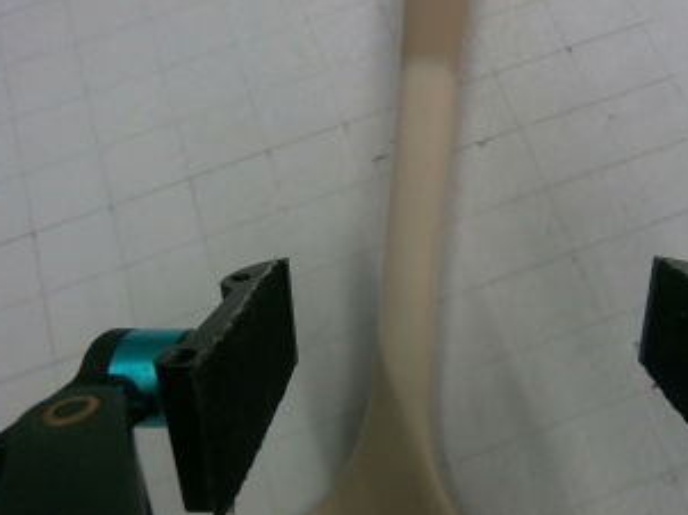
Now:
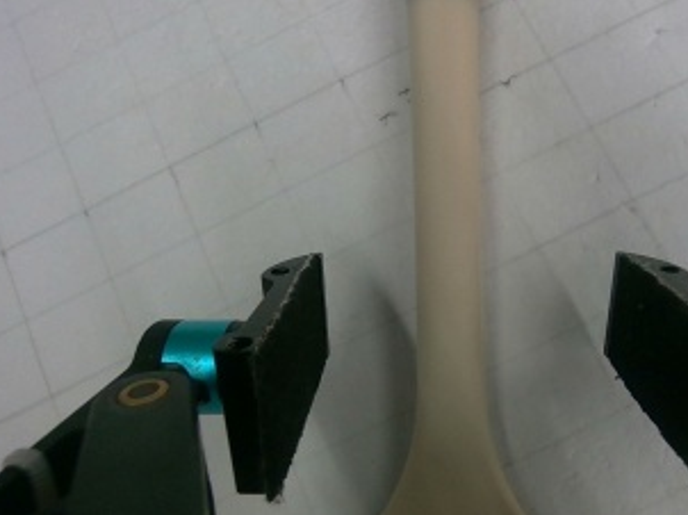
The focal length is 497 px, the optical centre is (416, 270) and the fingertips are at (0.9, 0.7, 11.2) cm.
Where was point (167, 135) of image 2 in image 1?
[191, 151]
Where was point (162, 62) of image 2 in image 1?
[197, 91]
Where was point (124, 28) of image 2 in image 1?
[168, 60]
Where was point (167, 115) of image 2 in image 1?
[194, 134]
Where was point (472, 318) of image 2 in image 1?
[425, 334]
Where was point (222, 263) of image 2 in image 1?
[223, 263]
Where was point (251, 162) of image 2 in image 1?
[260, 183]
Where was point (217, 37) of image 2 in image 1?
[246, 77]
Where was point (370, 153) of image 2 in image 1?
[360, 187]
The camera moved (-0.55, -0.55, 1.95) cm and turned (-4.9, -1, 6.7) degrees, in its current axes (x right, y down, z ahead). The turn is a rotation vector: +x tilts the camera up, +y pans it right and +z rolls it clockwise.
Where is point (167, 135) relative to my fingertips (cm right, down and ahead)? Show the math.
Same point in image 1: (191, 151)
Lens distortion: small
Corrected for the turn = (191, 151) rotated by (4.9, 1, -6.7) degrees = (182, 134)
Shift in x = 182 − 167 = 15 px
Pixels from centre = 182 − 416 = -234 px
Depth = (focal length × move right − pixels from centre × move ahead) / shift = (497 × (-0.55) − (-234) × 1.95) / 15 = (-273.35 − (-456.3)) / 15 = 182.95 / 15 = 12.2 cm
Right of the camera = (x − centre x) × depth / focal length = (167 − 416) × 12.2 / 497 = -6.1 cm
Down from the camera = (y − centre y) × depth / focal length = (135 − 270) × 12.2 / 497 = -3.3 cm
From the fingertips = (right, down, depth) − fingertips = (-6.1, -3.3, 12.2) − (0.9, 0.7, 11.2) = (-7.0, -4.0, 1.0) cm
Between the fingers? no
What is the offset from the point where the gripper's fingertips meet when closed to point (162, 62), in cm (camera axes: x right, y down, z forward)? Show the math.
Same point in image 1: (197, 91)
Lens distortion: small
Corrected for the turn = (197, 91) rotated by (4.9, 1, -6.7) degrees = (178, 71)
Shift in x = 178 − 162 = 16 px
Pixels from centre = 178 − 416 = -238 px
Depth = (focal length × move right − pixels from centre × move ahead) / shift = (497 × (-0.55) − (-238) × 1.95) / 16 = (-273.35 − (-464.1)) / 16 = 190.75 / 16 = 11.9 cm
Right of the camera = (x − centre x) × depth / focal length = (162 − 416) × 11.9 / 497 = -6.1 cm
Down from the camera = (y − centre y) × depth / focal length = (62 − 270) × 11.9 / 497 = -5.0 cm
From the fingertips = (right, down, depth) − fingertips = (-6.1, -5.0, 11.9) − (0.9, 0.7, 11.2) = (-7.0, -5.7, 0.7) cm
Between the fingers? no
